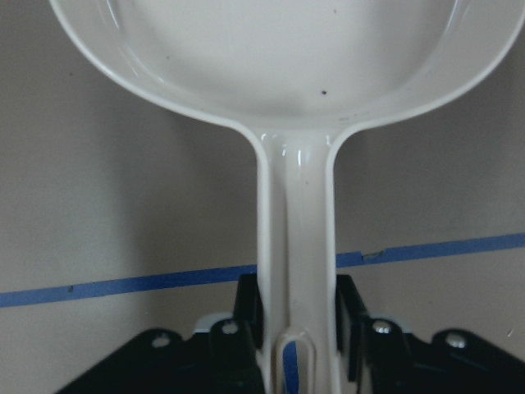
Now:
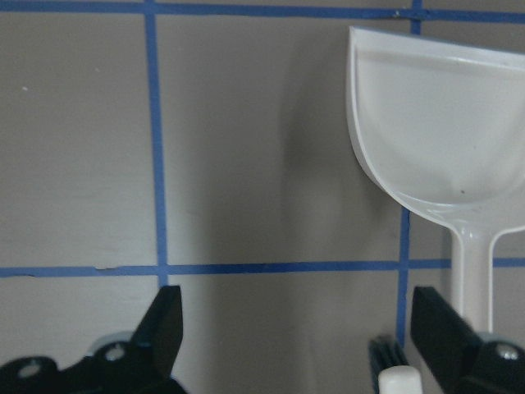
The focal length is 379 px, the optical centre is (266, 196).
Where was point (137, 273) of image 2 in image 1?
out of view
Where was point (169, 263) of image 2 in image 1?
out of view
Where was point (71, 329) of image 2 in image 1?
out of view
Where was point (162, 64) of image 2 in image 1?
out of view
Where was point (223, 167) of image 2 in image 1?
out of view
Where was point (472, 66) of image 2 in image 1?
out of view
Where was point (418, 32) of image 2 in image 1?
out of view
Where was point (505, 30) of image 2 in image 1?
out of view
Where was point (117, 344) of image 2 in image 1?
on the gripper
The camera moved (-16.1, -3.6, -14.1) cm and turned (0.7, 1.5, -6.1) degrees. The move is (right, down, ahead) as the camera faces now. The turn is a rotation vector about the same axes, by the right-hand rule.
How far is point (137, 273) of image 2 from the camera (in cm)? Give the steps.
In image 1: out of view, so can't triangulate
Depth ≈ 36.9 cm
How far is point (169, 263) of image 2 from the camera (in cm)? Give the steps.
In image 1: out of view, so can't triangulate
Depth ≈ 37.1 cm
